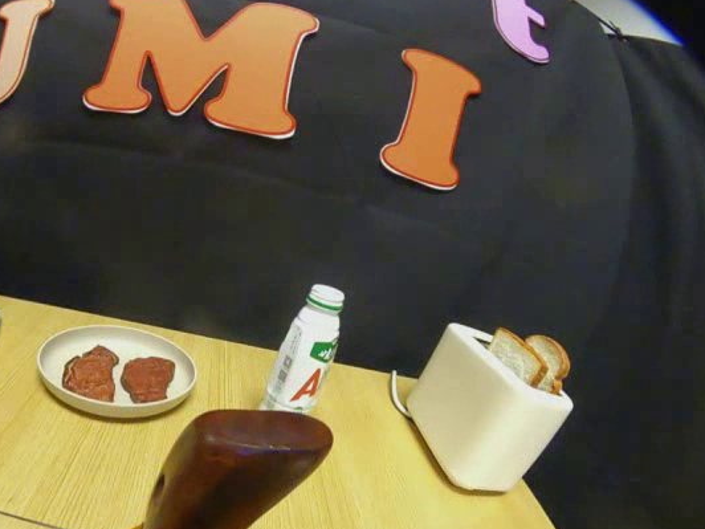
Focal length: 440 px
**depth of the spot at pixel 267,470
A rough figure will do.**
7 centimeters

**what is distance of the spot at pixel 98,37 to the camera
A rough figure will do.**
56 centimeters

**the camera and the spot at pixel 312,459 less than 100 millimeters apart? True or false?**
true

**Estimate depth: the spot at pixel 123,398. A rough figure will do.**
40 centimeters

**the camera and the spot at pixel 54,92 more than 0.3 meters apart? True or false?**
true

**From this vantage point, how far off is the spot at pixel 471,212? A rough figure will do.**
79 centimeters

